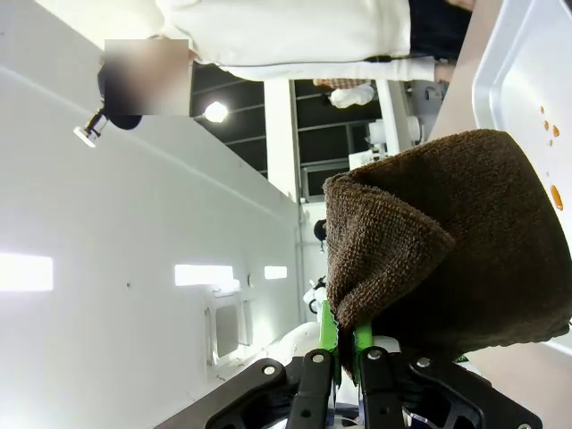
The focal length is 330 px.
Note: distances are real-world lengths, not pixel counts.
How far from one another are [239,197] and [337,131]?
3462mm

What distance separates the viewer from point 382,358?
0.10 metres

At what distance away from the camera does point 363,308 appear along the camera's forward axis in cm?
11.6

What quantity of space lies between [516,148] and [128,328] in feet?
7.59

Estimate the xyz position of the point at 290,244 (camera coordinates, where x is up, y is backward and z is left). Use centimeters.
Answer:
(-36.6, -593.0, -15.6)

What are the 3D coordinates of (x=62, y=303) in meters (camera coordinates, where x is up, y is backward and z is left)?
(-0.438, -1.487, 1.215)

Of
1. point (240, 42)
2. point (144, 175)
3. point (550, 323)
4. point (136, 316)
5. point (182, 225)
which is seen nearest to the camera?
point (550, 323)

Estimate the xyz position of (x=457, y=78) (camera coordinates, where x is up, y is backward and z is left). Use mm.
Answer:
(281, -521, -338)

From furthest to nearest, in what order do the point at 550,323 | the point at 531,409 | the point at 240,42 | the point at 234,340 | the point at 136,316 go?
the point at 234,340 > the point at 136,316 > the point at 240,42 > the point at 531,409 > the point at 550,323

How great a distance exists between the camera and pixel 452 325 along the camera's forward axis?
127mm

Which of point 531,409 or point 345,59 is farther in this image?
point 345,59

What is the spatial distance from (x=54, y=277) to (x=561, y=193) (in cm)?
197.6

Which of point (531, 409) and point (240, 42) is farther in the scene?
point (240, 42)

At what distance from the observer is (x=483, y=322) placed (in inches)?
4.82

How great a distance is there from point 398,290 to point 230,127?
697.7 cm

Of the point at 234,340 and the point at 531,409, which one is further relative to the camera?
the point at 234,340

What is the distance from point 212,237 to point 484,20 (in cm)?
314.6

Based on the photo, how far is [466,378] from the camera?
8.0cm

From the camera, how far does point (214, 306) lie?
3.10 m

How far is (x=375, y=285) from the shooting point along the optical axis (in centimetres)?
11.5

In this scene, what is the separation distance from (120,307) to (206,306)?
1.14m

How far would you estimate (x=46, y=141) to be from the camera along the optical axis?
143.1cm

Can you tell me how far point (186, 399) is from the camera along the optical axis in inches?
95.55
